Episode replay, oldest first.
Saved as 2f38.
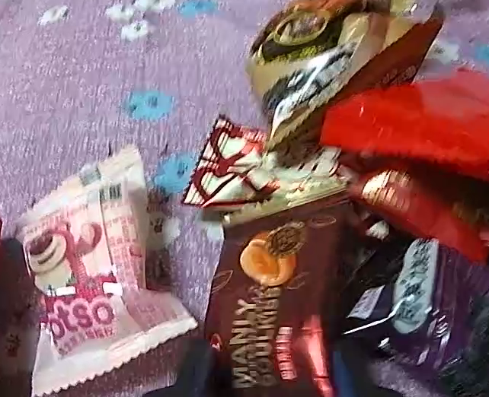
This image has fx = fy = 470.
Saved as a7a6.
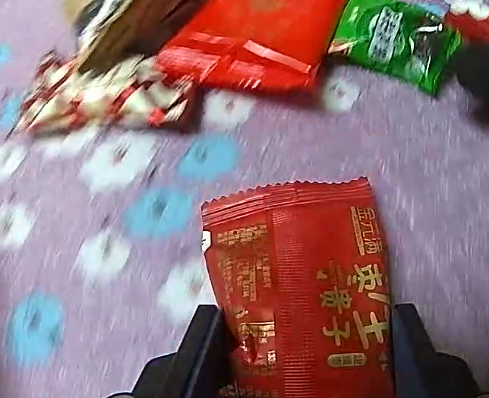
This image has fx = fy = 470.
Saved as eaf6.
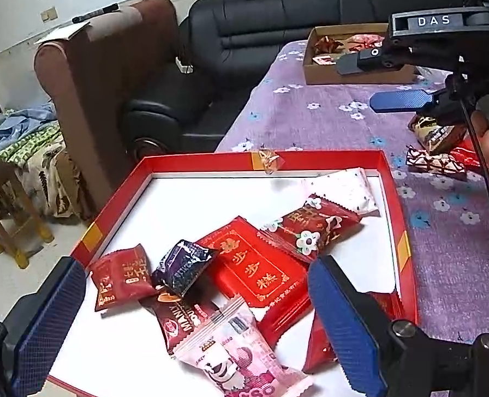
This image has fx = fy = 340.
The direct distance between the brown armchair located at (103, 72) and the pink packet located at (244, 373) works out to 130.8 centimetres.
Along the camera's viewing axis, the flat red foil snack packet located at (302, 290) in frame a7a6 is 11.9 centimetres out.
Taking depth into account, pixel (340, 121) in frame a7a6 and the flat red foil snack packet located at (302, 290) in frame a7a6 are 6.9 centimetres apart.
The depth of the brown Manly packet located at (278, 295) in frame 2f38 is 12.1 centimetres.
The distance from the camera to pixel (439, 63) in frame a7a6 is 16.2 centimetres.
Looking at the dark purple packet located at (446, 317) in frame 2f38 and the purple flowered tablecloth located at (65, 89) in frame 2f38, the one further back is the purple flowered tablecloth.
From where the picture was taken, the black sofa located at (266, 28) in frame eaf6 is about 145.0 centimetres away.
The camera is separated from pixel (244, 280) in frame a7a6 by 12.2 centimetres.
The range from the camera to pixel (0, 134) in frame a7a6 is 16.9 centimetres.
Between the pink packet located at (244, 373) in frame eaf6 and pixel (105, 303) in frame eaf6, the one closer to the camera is the pink packet located at (244, 373) in frame eaf6.
